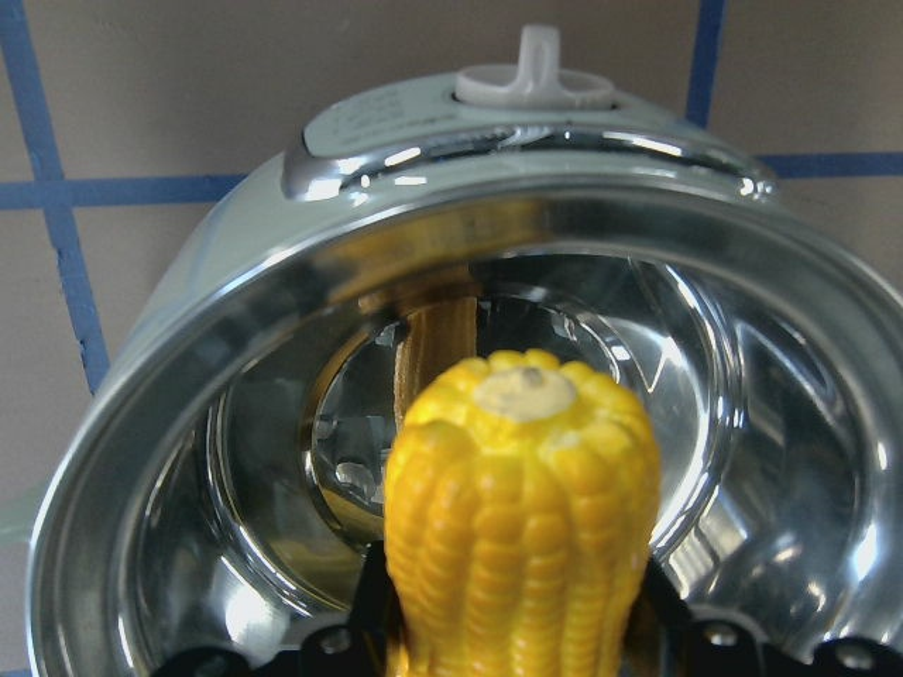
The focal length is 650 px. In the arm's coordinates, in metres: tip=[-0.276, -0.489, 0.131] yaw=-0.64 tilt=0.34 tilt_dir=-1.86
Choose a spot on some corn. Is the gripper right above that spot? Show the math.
Corn: pixel (522, 473)
Spot straight below the gripper: (444, 347)
Gap right in the image ~ -0.003 m
Gap up in the image ~ 0.050 m (measured in the arm's xy plane; from this camera angle, the point appears below the landing spot)
Image right, in the arm's axes = (cos(yaw), sin(yaw)) = (cos(-0.64), sin(-0.64)) = (0.802, -0.597)
Image up, in the arm's axes = (-sin(yaw), cos(yaw)) = (0.597, 0.802)
Move = gap right * image right + gap up * image up = -0.003 * (0.802, -0.597) + 0.050 * (0.597, 0.802) = (0.027, 0.042) m
Target = tip + move = (-0.276, -0.489) + (0.027, 0.042) = (-0.249, -0.447) m
Length of the move = sqrt(0.027**2 + 0.042**2) = 0.050 m
Lined up (within 0.02 m)? 0.050 >= 0.02, so no
